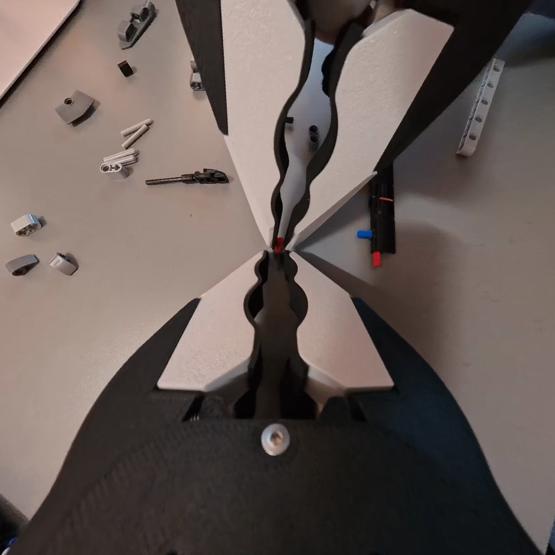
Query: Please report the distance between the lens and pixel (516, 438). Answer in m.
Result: 0.129
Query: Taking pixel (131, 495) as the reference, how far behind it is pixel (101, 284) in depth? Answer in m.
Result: 0.112
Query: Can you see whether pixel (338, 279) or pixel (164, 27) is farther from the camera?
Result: pixel (164, 27)
